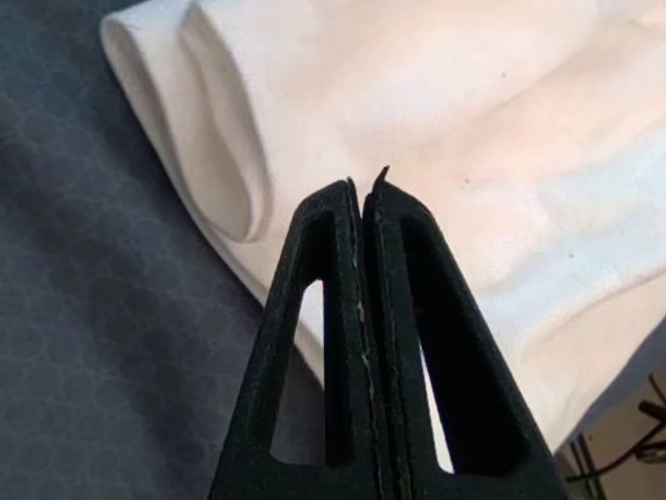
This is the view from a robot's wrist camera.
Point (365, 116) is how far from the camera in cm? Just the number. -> 20.8
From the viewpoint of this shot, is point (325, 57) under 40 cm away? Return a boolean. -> true
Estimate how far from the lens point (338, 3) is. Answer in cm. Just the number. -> 19.6
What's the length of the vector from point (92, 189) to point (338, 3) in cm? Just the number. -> 7.2
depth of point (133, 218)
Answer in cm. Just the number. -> 17.8
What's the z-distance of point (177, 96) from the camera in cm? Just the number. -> 17.8
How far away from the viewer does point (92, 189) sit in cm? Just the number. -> 17.3
